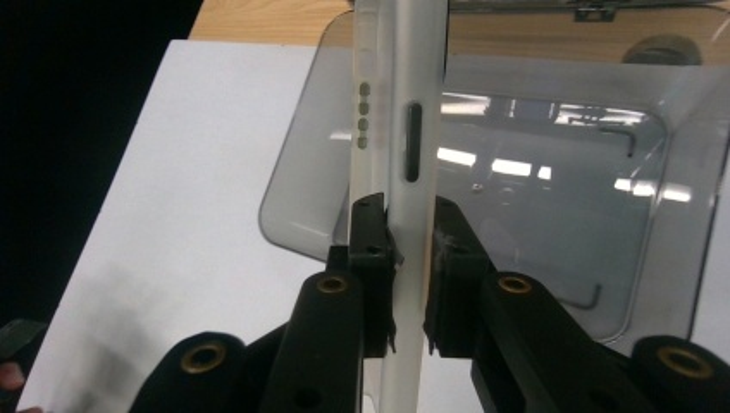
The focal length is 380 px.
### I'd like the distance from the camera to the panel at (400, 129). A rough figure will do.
8 centimetres

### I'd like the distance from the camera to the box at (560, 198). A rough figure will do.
27 centimetres

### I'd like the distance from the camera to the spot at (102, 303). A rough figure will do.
44 centimetres

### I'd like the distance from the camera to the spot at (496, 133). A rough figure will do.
30 centimetres

